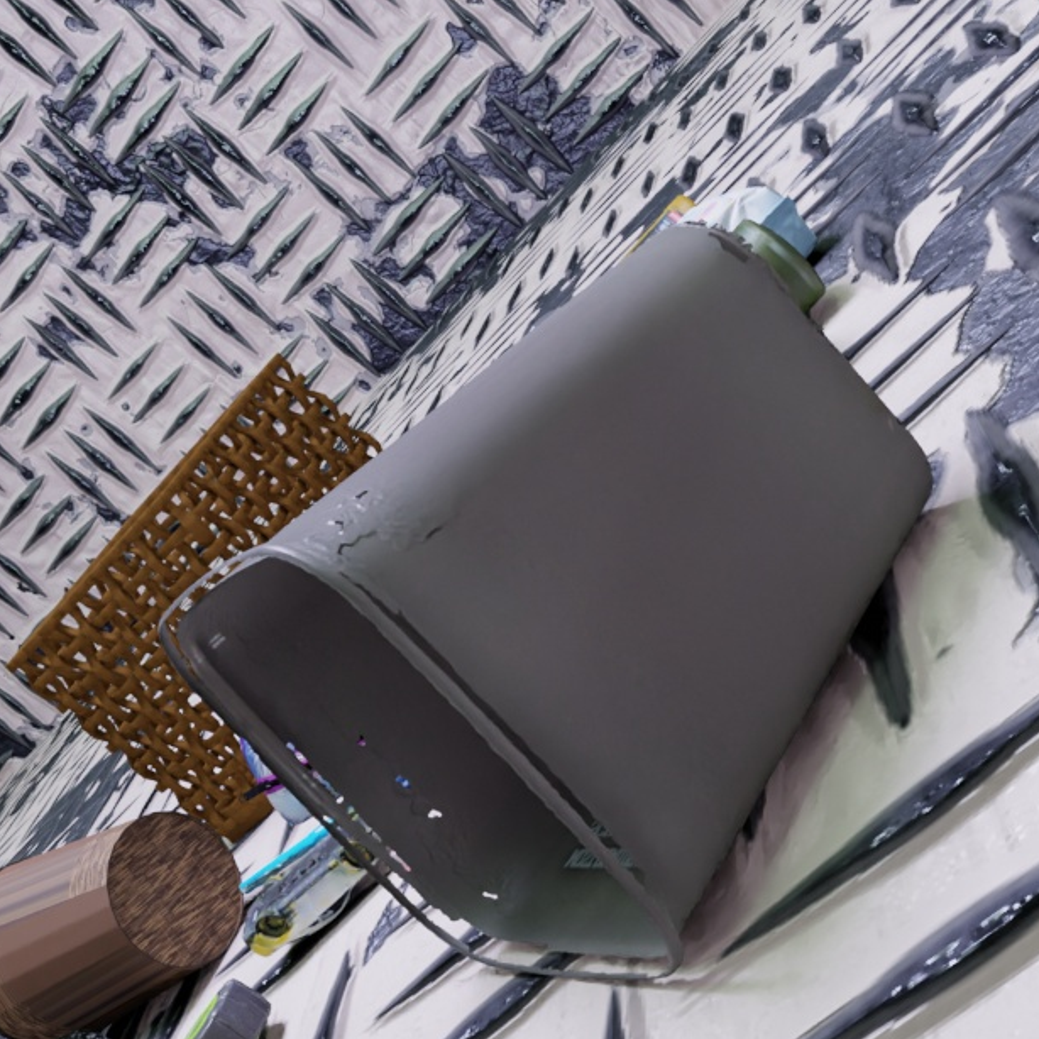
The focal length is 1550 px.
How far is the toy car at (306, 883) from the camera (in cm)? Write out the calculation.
Opposite edges: (245, 945), (347, 851)
Actual span across the line of sight ≈ 7.5 cm
Span in the image = √((347 − 245)² + (945 − 851)²) = 139 px
Depth = focal length × actual span / span in the image = 1550 × 7.5 / 139 = 83.6 cm
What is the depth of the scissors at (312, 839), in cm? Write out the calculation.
Opposite edges: (252, 771), (370, 863)
Actual span across the line of sight ≈ 8.5 cm
Span in the image = √((370 − 252)² + (863 − 771)²) = 150 px
Depth = focal length × actual span / span in the image = 1550 × 8.5 / 150 = 87.8 cm
